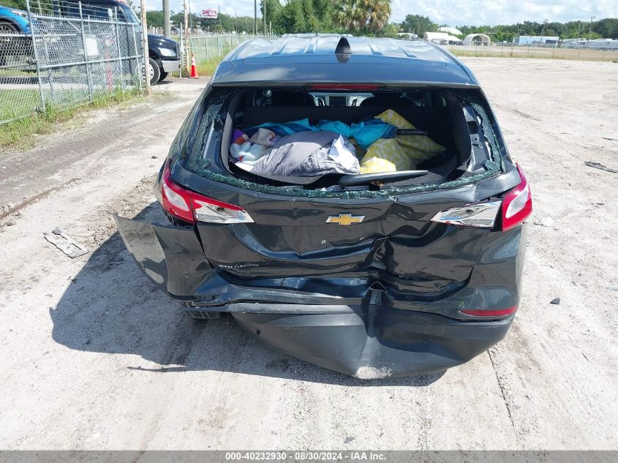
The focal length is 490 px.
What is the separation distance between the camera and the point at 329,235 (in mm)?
2576

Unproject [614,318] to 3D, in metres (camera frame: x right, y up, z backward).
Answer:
(2.27, -0.65, -3.64)

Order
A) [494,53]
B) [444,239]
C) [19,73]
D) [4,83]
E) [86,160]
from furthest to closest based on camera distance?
[494,53], [19,73], [4,83], [86,160], [444,239]

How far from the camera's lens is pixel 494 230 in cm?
253

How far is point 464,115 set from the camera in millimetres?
2906

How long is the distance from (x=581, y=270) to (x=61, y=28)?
11133 millimetres

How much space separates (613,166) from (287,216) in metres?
7.40

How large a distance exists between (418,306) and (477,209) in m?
0.61

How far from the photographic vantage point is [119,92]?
510 inches

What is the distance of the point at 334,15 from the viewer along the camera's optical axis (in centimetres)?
4378

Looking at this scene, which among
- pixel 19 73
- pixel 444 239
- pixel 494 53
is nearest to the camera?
pixel 444 239

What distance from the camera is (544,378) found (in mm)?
3002

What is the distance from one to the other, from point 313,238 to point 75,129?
8.56m

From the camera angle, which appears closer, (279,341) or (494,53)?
(279,341)

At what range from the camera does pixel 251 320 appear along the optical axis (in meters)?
2.77

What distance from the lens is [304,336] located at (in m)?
2.77

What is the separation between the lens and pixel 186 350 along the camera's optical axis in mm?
3168

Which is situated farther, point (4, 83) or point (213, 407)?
point (4, 83)

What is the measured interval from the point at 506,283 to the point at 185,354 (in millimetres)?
1981

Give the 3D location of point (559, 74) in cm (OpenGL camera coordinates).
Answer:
(1308, 820, -2558)

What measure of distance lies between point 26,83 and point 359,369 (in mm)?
13224

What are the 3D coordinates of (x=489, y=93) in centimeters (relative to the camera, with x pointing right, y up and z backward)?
(615, 468, -1669)

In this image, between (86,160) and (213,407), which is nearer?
(213,407)
